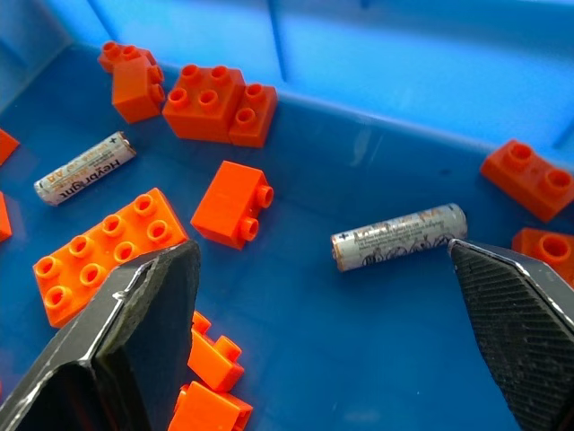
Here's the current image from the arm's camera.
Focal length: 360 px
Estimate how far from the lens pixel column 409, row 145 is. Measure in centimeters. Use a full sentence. The distance from the camera to pixel column 409, row 145 is 15.2 centimetres.
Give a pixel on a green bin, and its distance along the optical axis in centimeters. This image doesn't seem to have a green bin in it.
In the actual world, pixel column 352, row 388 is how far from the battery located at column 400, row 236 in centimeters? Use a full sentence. The distance of pixel column 352, row 388 from the battery located at column 400, row 236 is about 5.3 centimetres.
